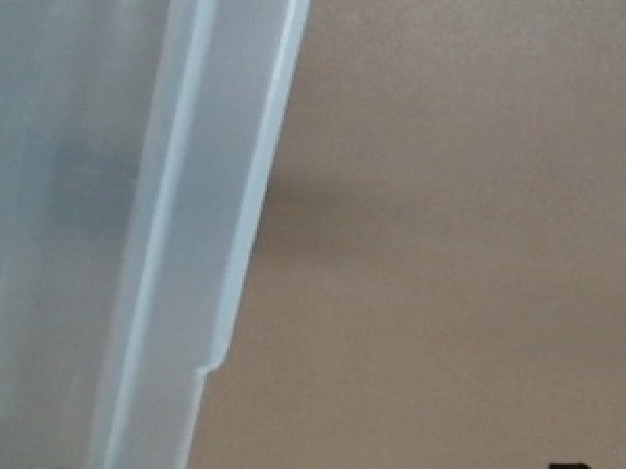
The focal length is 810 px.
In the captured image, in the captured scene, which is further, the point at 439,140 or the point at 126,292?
the point at 439,140

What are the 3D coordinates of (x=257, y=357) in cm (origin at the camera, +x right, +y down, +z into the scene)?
(-2.2, 4.9, 33.2)

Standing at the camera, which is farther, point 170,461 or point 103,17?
point 103,17

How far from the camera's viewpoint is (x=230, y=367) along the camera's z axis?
0.333 meters

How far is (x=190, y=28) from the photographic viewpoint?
0.200 metres

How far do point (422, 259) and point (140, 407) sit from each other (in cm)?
18.4

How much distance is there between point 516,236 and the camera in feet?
1.061

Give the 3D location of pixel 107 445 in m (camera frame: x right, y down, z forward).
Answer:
(-0.040, 0.041, 0.164)

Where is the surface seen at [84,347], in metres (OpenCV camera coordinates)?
(-0.077, 0.038, 0.283)

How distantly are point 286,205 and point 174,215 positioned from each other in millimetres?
164

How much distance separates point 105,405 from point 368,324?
16.9 centimetres

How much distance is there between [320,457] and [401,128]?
0.475 feet

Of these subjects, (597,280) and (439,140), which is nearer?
(439,140)

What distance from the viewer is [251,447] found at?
344mm

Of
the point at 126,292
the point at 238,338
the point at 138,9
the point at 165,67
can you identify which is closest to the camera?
the point at 126,292

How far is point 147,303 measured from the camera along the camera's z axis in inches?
6.00

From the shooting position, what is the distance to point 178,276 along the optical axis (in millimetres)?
152

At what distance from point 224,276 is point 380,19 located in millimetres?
169

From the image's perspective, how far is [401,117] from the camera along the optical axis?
305 mm

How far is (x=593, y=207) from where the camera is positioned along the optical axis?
0.322 m

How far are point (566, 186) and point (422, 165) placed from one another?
2.36 inches

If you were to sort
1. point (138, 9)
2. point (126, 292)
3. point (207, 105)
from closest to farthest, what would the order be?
point (207, 105) < point (126, 292) < point (138, 9)

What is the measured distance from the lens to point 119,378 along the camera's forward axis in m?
0.161
